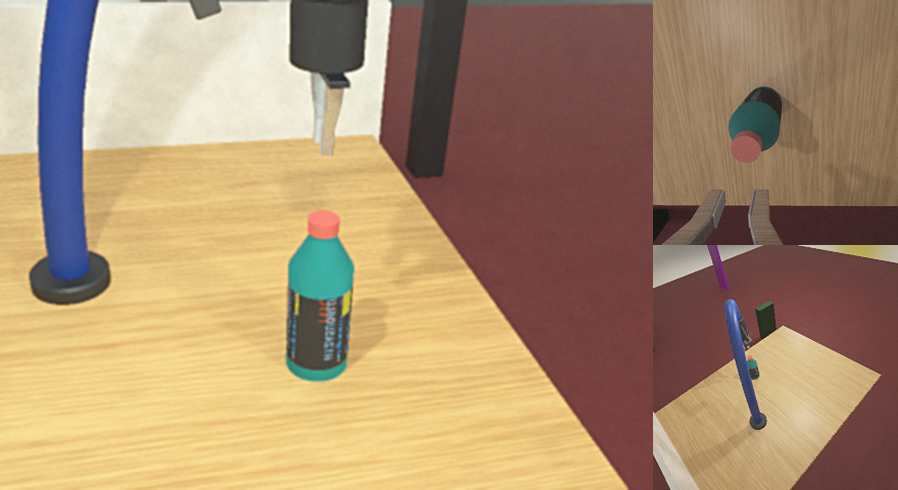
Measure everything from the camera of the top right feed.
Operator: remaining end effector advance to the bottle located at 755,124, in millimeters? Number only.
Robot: 94
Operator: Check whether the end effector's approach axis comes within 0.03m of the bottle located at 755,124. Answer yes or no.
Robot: yes
